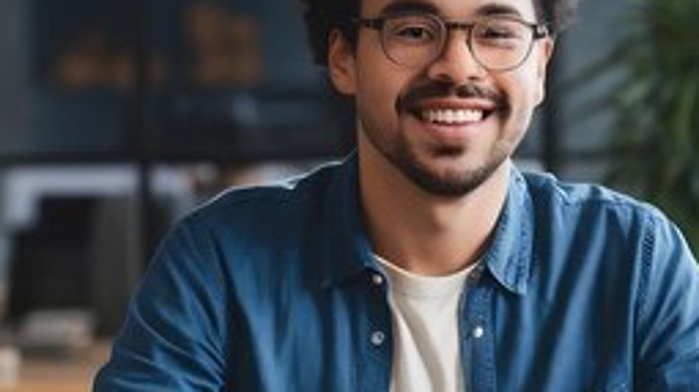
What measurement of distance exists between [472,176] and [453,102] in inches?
3.1

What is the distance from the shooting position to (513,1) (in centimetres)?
234

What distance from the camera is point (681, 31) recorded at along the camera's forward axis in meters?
5.74

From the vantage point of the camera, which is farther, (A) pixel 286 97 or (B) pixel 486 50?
(A) pixel 286 97

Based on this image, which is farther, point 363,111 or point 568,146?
point 568,146

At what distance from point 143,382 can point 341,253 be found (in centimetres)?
25

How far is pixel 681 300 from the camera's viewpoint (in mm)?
2383

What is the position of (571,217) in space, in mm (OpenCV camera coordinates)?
(235, 23, 2446)

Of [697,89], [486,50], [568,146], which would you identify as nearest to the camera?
[486,50]

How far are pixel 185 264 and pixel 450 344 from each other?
0.93 feet

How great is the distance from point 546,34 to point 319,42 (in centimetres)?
28

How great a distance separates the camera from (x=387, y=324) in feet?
7.71

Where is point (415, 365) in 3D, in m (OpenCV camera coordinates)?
(0.07, 0.17, 2.35)

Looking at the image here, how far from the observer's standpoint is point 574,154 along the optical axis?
278 inches

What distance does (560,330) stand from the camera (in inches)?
92.7

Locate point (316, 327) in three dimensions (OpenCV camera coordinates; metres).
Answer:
(-0.03, 0.13, 2.36)

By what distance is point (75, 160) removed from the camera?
7331mm

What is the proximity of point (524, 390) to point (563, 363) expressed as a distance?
49 mm

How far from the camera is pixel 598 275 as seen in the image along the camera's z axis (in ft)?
7.86

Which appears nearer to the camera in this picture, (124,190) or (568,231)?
(568,231)

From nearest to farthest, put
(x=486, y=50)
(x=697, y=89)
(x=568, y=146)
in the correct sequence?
(x=486, y=50)
(x=697, y=89)
(x=568, y=146)

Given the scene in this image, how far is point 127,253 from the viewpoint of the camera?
230 inches

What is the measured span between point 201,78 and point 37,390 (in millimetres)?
3514
